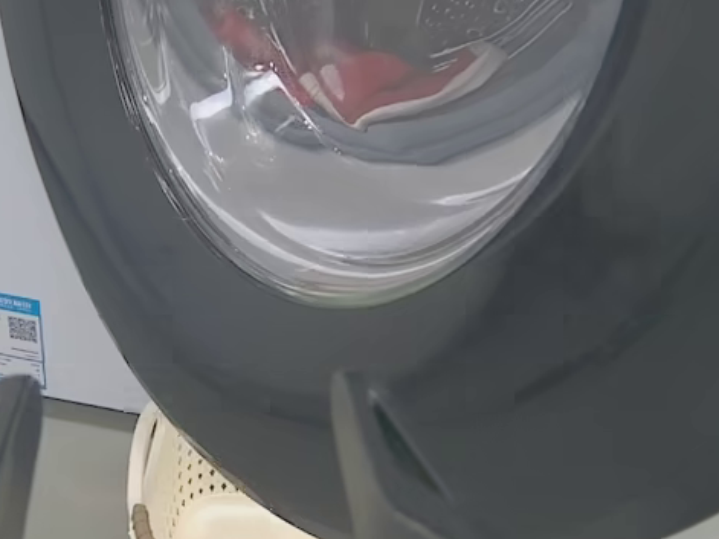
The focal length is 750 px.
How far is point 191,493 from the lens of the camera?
574 mm

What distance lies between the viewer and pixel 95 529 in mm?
558

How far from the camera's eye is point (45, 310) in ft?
1.855

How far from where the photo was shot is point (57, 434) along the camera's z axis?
0.625 meters

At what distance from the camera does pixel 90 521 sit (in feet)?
1.852

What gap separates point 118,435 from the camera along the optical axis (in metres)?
0.639

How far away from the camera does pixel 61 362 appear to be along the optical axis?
1.957 ft

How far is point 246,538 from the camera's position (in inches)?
23.08
